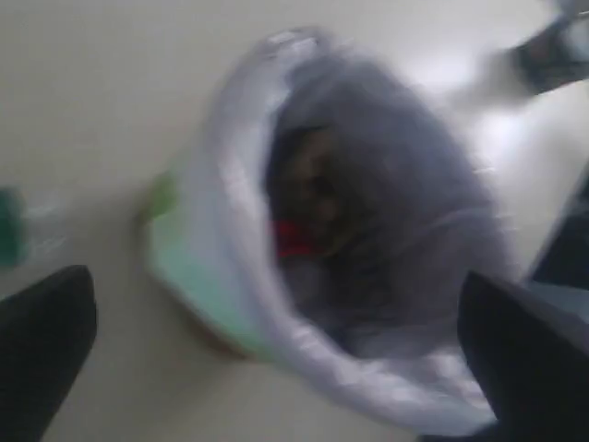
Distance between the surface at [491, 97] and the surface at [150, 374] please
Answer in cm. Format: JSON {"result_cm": 66.7}
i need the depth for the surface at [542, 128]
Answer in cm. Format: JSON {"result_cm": 82.0}
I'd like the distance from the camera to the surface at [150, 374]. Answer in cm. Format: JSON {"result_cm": 40.0}
